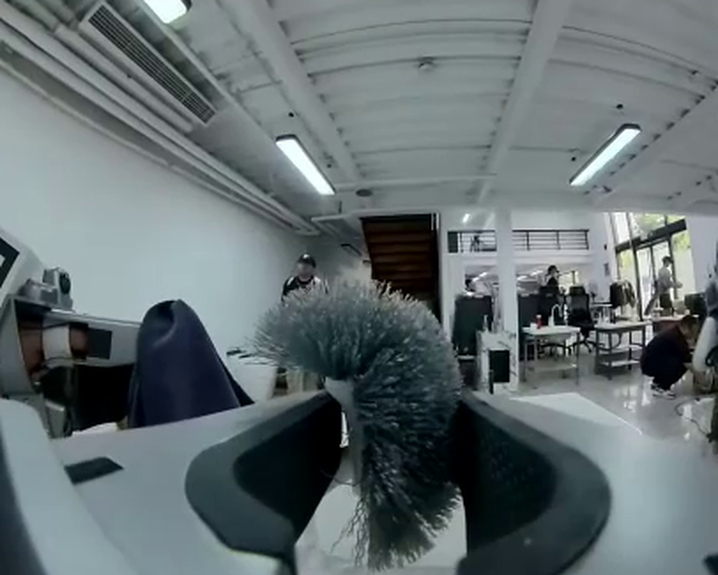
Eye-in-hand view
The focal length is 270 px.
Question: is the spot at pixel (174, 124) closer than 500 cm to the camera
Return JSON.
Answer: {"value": true}

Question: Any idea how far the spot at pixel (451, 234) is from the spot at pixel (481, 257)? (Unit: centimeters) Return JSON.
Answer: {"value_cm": 62.7}

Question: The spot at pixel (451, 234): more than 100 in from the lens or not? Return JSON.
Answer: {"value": true}

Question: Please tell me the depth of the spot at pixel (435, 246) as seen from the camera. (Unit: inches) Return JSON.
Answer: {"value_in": 161.6}

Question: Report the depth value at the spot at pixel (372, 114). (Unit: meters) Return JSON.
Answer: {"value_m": 2.133}

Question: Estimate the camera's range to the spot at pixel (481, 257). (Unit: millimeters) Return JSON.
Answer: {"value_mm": 4031}

